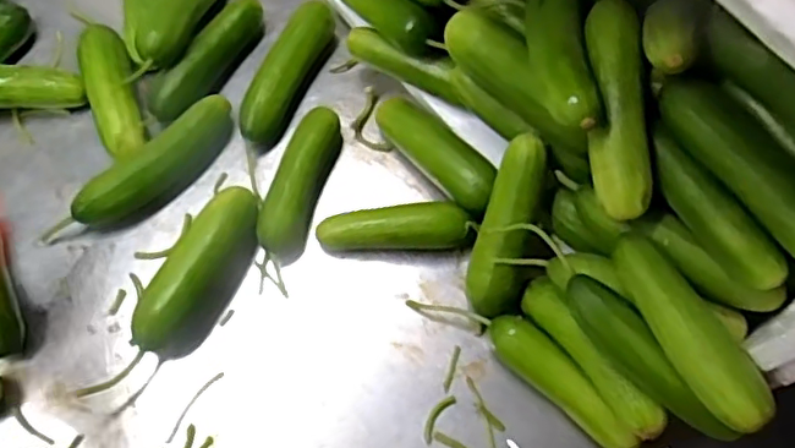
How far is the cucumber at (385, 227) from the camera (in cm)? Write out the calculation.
Endpoints: (315, 228), (471, 225)
Physical span ~ 10.8 cm
Span in the image = sqrt((471 - 315)**2 + (228 - 225)**2) = 156 px
Focal length ~ 710 px
Distance from the camera = focal length * physical span / span in the image = 710 * 10.8 / 156 = 49.2 cm
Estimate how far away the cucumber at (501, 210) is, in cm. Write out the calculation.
Endpoints: (534, 134), (484, 316)
Physical span ~ 12.0 cm
Span in the image = sqrt((534 - 484)**2 + (316 - 134)**2) = 189 px
Distance from the camera = focal length * physical span / span in the image = 710 * 12.0 / 189 = 45.1 cm
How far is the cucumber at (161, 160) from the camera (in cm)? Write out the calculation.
Endpoints: (74, 219), (231, 105)
Physical span ~ 14.1 cm
Span in the image = sqrt((231 - 74)**2 + (219 - 105)**2) = 194 px
Distance from the camera = focal length * physical span / span in the image = 710 * 14.1 / 194 = 51.6 cm
